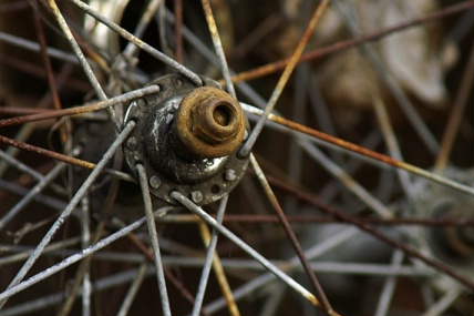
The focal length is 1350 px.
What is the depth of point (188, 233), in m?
0.699
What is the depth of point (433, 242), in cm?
59.4
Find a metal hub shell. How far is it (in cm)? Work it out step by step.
Position in the image: (177, 150)
Opposite edges: (153, 81), (216, 200)
Apparent span = sqrt((216 - 153)^2 + (200 - 81)^2) = 135 px
True span ≈ 3.9 cm
Depth = focal length * true span / apparent span = 1350 * 3.9 / 135 = 39.0 cm
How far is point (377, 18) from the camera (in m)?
0.659
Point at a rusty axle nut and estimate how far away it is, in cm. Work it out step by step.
Position in the image: (209, 122)
Opposite edges: (192, 91), (228, 154)
Apparent span = sqrt((228 - 192)^2 + (154 - 91)^2) = 73 px
True span ≈ 2.0 cm
Depth = focal length * true span / apparent span = 1350 * 2.0 / 73 = 37.0 cm
